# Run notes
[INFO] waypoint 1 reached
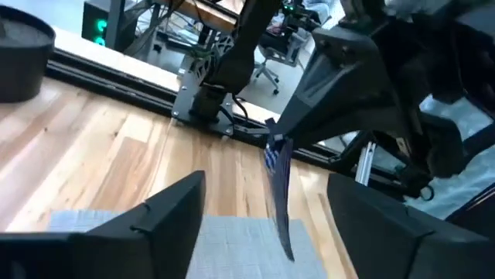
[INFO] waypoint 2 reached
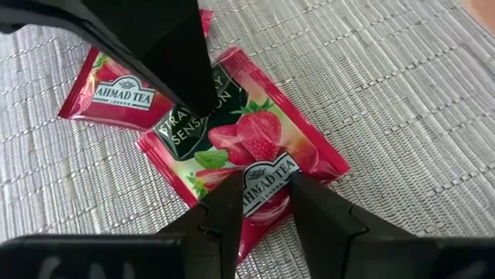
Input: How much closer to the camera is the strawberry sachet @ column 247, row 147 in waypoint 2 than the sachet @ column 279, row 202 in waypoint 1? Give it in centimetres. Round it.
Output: 3
